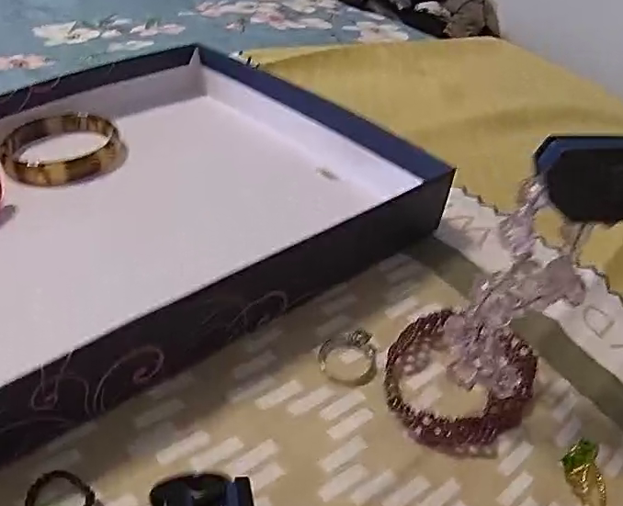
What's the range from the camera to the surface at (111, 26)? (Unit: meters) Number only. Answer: 0.786
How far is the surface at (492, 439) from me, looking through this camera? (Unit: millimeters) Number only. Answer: 168
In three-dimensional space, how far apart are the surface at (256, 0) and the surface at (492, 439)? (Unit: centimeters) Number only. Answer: 92.2
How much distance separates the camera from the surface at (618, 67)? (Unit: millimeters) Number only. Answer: 1418
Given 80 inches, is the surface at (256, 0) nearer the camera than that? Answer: Yes
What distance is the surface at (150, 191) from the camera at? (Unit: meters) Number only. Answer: 0.246
